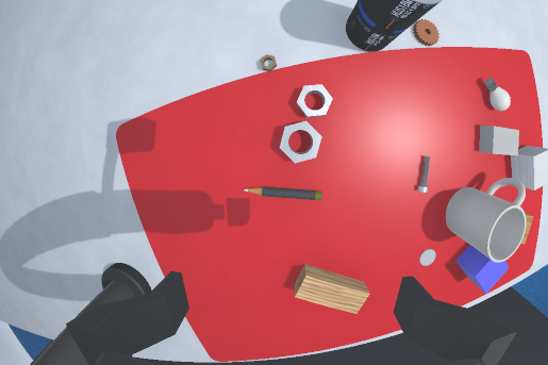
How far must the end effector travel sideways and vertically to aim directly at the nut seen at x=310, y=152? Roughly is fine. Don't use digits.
Right two centimetres, up five centimetres
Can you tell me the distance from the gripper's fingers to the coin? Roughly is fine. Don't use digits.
Twenty-seven centimetres
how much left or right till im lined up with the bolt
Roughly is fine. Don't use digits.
Right sixteen centimetres
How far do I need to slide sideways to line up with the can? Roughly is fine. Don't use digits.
Right seven centimetres
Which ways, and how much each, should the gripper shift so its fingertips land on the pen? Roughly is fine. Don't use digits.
Left one centimetre, up one centimetre, forward seventeen centimetres
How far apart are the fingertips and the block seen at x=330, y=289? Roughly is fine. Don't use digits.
Nineteen centimetres
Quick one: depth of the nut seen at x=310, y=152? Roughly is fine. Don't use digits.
Twenty-five centimetres
